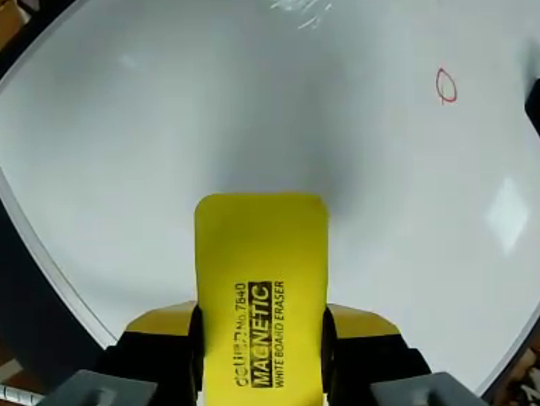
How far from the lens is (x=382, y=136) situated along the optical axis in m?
0.208

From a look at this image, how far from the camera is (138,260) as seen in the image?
0.643 feet

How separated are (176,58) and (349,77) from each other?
0.446 ft

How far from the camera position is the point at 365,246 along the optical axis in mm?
205

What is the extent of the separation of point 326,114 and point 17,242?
0.283 metres

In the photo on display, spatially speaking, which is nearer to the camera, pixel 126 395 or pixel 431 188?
pixel 126 395

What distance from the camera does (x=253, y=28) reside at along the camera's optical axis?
0.671 ft

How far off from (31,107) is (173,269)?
0.196 metres

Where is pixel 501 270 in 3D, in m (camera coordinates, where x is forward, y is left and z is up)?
(0.212, -0.219, -0.069)

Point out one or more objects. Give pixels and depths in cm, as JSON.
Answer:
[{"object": "eraser", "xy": [258, 313], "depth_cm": 9.6}]

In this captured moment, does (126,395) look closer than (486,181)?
Yes

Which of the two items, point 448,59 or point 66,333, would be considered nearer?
point 66,333

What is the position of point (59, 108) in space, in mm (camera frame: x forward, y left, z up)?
(194, 178, 76)

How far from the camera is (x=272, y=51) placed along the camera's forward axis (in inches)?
8.06

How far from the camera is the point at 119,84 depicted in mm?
198

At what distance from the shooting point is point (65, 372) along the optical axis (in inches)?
7.41

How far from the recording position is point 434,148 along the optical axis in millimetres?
210

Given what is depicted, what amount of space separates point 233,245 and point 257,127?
0.408ft
